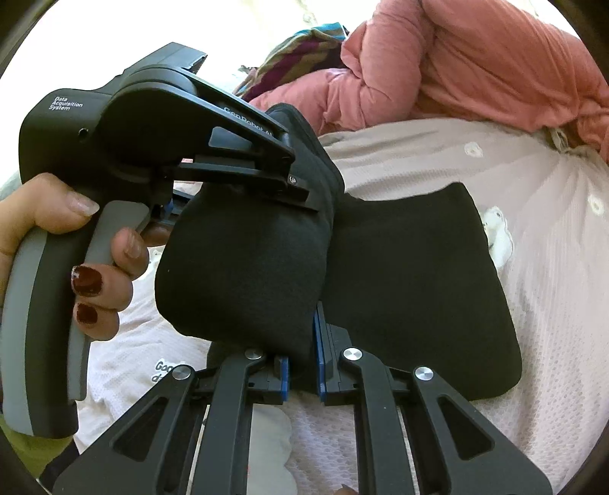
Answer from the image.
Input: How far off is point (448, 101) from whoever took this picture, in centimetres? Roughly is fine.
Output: 35 centimetres
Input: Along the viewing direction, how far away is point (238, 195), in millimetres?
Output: 105 millimetres
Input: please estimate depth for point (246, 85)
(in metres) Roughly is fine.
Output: 0.59 metres
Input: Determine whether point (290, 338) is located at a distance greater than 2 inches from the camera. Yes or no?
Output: yes
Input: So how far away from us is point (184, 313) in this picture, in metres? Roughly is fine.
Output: 0.08 metres
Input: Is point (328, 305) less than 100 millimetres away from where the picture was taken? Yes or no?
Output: no
